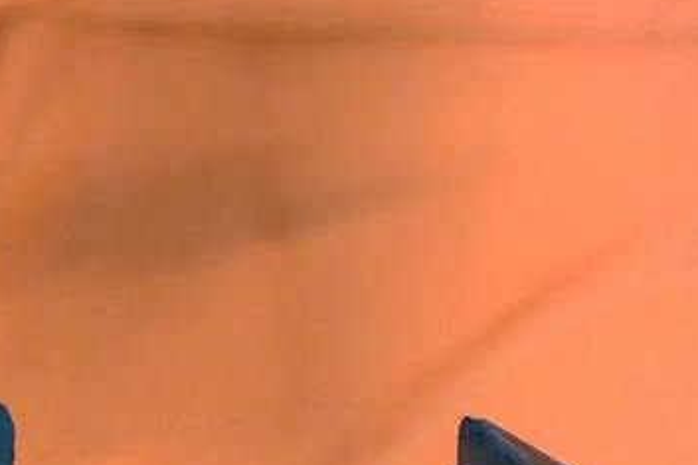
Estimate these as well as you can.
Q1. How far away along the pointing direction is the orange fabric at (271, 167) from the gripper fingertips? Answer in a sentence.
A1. Depth-wise, along the approach, the orange fabric at (271, 167) lies in front of the fingers by 10.7cm.

